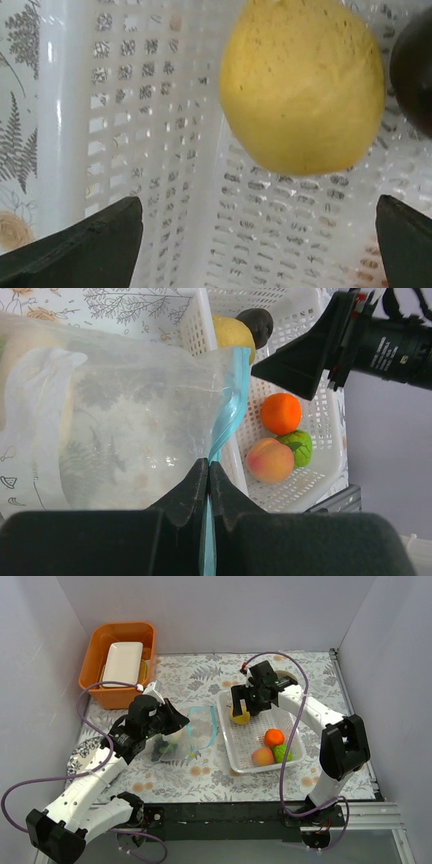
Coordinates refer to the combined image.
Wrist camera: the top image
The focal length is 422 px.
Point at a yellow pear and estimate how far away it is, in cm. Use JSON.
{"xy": [301, 74], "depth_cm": 15.9}
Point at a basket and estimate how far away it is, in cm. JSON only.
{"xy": [134, 106], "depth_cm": 18.8}
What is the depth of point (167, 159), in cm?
22.5
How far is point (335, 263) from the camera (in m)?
0.263
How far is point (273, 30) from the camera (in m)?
0.163
